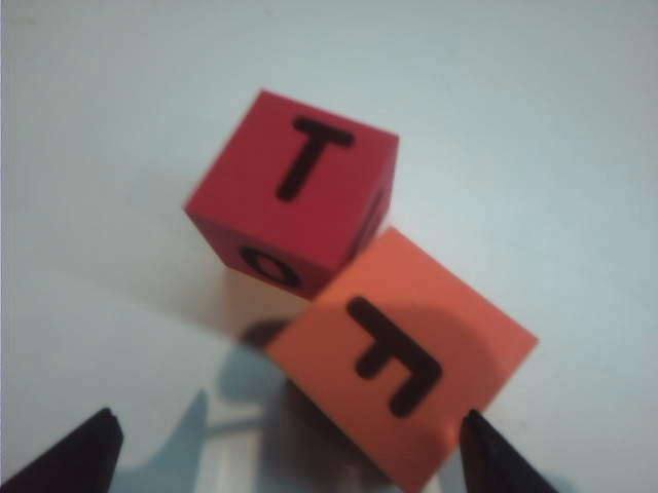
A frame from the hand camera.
**Going 2.4 inches along the direction the fingers point: short of the orange block at (x=398, y=349) still?**
no

**Relative to the hand, does the orange block at (x=398, y=349) fall on the left or right?**
right

